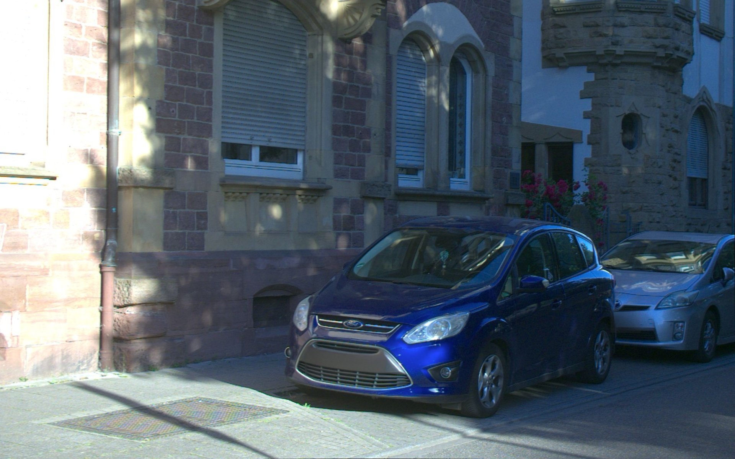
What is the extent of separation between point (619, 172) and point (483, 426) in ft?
47.2

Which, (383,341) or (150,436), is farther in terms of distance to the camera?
(383,341)

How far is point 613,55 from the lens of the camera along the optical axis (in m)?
23.9

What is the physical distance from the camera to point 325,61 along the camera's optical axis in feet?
48.6

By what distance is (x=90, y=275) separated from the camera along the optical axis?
11.9 meters

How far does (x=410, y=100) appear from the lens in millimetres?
16953

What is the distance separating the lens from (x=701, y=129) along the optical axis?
26.0m

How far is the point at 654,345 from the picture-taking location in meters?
14.7

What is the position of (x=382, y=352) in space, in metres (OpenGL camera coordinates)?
(0.14, -0.99, -10.25)

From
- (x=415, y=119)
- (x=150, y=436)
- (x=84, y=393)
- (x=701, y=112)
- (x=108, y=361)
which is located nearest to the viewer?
(x=150, y=436)

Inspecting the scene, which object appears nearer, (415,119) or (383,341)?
(383,341)

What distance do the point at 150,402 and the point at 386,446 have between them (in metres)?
2.20

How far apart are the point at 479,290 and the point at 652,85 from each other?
13979 millimetres

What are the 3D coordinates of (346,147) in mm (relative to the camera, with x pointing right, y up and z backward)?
(-209, 888, -15035)

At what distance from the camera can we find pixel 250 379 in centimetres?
1249

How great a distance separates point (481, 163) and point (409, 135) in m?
2.04

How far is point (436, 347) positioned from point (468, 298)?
2.43ft

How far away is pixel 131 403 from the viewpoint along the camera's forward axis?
1071 cm

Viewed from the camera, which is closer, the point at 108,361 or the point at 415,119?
the point at 108,361

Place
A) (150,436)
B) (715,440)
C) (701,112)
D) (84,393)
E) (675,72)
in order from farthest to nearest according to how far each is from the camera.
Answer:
(701,112) → (675,72) → (84,393) → (715,440) → (150,436)

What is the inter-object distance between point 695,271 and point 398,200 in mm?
4496

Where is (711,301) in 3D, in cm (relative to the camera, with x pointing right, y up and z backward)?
(397, -88, -1505)

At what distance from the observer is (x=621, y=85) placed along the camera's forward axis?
951 inches
